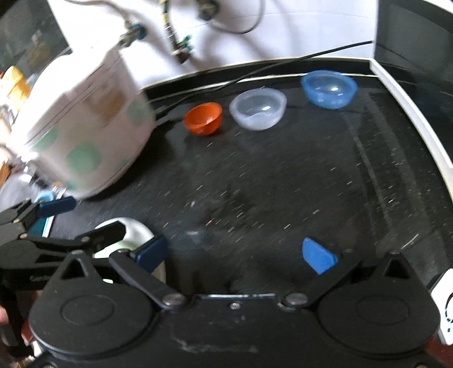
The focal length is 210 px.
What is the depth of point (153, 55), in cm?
41.7
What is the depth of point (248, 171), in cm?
30.3
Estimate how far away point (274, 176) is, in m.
0.290
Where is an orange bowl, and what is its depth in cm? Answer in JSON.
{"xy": [203, 119], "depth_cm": 38.4}
